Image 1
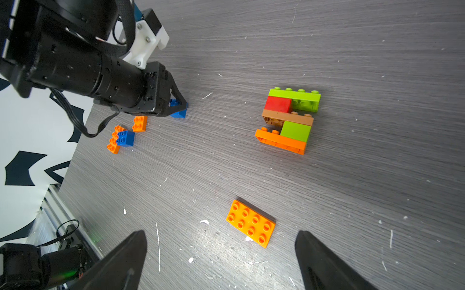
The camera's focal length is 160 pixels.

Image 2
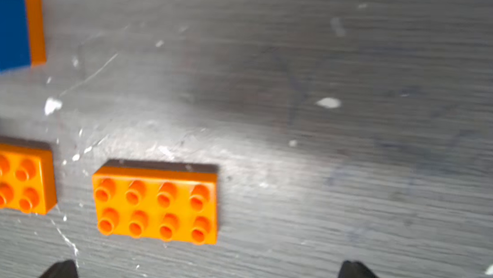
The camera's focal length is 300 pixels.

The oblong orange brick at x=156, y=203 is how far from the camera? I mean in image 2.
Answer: 14.5cm.
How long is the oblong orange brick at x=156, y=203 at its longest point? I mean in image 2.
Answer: 6.1cm.
